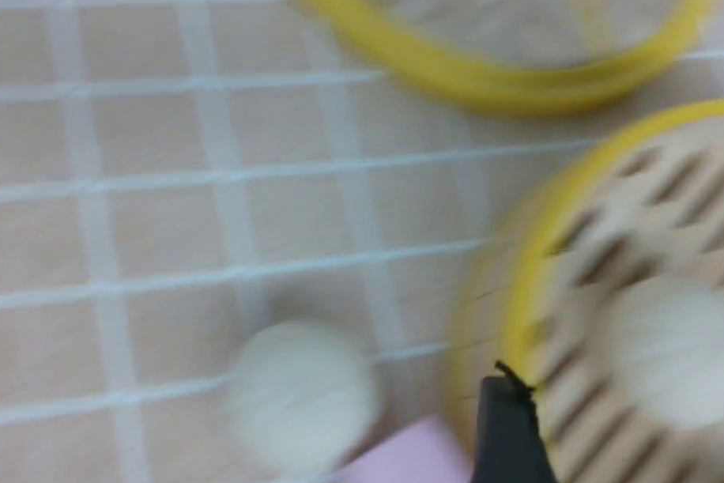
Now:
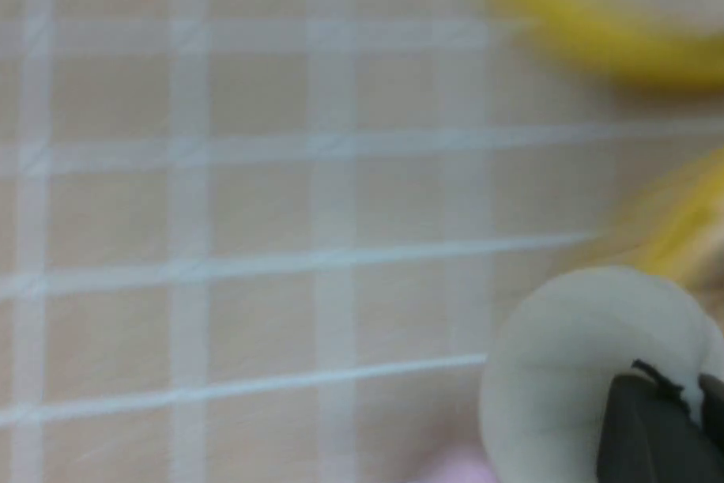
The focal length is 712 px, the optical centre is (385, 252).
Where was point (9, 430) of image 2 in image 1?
out of view
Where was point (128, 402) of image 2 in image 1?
[68, 406]
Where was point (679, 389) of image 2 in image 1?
on the gripper
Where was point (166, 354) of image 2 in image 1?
[104, 358]
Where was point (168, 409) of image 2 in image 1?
[108, 412]
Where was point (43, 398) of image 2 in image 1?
out of view
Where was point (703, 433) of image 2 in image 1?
on the gripper
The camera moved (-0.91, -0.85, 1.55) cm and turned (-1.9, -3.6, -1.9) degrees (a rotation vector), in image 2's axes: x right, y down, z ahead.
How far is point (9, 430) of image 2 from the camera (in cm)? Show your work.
In image 1: out of view, so can't triangulate
Depth by eye ~ 22.5 cm
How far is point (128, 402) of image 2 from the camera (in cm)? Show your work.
In image 1: (68, 406)
Lens distortion: small
Corrected for the turn = (68, 406) rotated by (1.9, 3.6, 1.9) degrees = (118, 368)
Shift in y = 368 - 402 = -34 px
Pixels from centre = 368 - 252 = 116 px
Depth = (focal length * move down - pixels from centre * move ahead) / shift = (712 * (-0.85) - 116 * 1.55) / (-34) = (-605.2 - 179.8) / (-34) = -785 / (-34) = 23.1 cm
